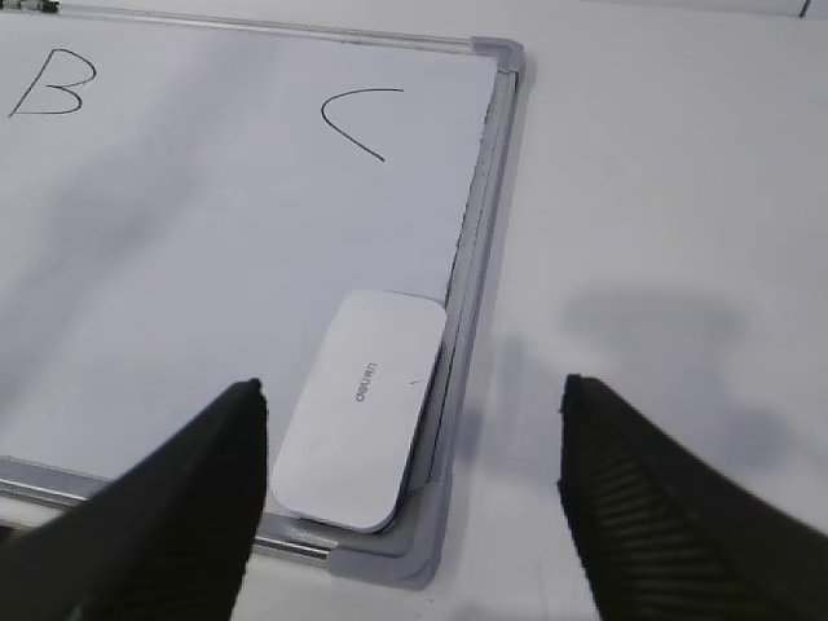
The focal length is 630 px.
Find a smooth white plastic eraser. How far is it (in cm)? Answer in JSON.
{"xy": [340, 466], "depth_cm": 30.6}
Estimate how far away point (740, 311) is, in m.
0.390
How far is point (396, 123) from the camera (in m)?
0.499
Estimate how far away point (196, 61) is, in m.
0.555
